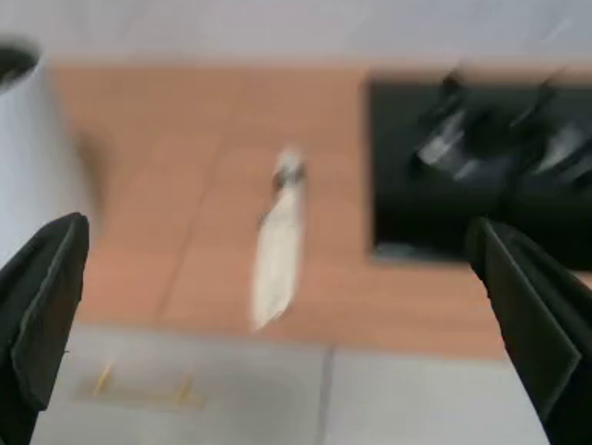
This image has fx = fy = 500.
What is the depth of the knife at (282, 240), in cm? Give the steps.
Real size: about 4.7 cm
Opposite edges: (257, 237), (302, 243)
Size in the image = sqrt((302 - 257)^2 + (243 - 237)^2) = 45 px
Distance = focal length * real size / size in the image = 500 * 4.7 / 45 = 52.2 cm
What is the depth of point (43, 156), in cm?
45.0
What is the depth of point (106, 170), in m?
0.64
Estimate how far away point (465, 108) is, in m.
0.67
